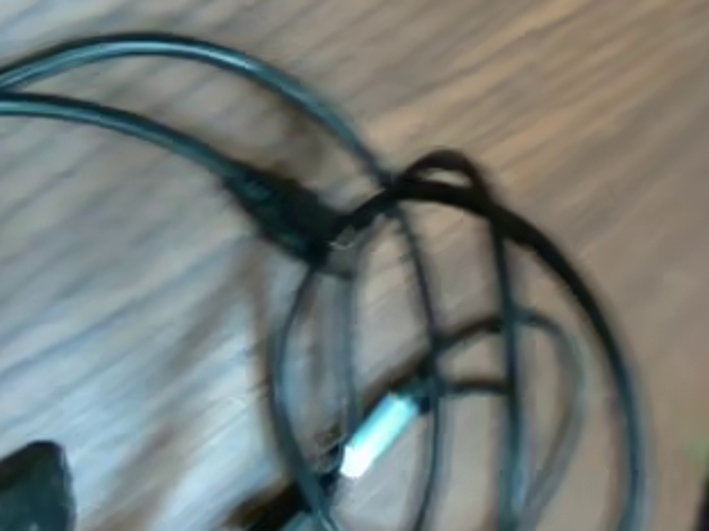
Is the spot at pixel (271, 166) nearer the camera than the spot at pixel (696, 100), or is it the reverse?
The spot at pixel (271, 166) sits closer.
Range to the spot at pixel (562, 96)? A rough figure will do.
9 inches.
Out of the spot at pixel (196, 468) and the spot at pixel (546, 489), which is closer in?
The spot at pixel (196, 468) is in front.
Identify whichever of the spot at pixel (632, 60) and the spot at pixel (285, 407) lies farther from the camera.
The farther one is the spot at pixel (632, 60).
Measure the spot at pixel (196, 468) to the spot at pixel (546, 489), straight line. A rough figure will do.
Approximately 6 inches.
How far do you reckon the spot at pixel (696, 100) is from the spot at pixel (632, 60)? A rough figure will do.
I'd say 2 inches.
